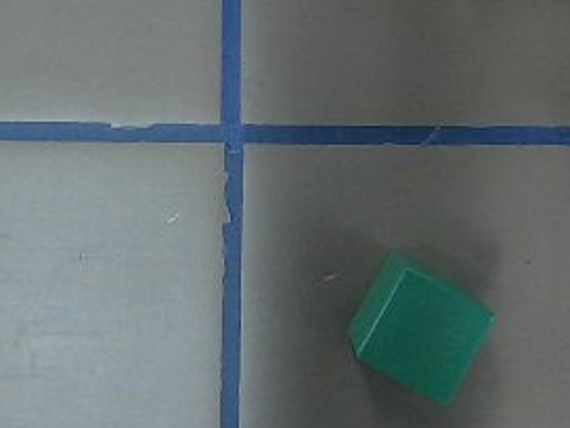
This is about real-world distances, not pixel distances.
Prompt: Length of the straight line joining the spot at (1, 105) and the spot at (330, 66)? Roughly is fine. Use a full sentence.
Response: The straight-line distance between the spot at (1, 105) and the spot at (330, 66) is 17 cm.

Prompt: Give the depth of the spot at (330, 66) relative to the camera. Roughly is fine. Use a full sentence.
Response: The distance between the camera and the spot at (330, 66) comes out to 50 cm.

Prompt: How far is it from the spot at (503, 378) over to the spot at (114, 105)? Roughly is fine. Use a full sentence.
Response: From the spot at (503, 378) to the spot at (114, 105) it is 25 cm.

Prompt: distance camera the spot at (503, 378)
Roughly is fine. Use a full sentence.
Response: The picture puts the spot at (503, 378) at a depth of 52 cm.

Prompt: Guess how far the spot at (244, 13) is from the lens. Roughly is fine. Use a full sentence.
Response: The depth of the spot at (244, 13) is 49 cm.

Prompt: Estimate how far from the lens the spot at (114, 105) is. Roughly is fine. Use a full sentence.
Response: In this image, the depth of the spot at (114, 105) is roughly 50 cm.

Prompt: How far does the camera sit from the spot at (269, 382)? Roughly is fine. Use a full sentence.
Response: From the viewpoint of this photo, the spot at (269, 382) is 52 cm away.

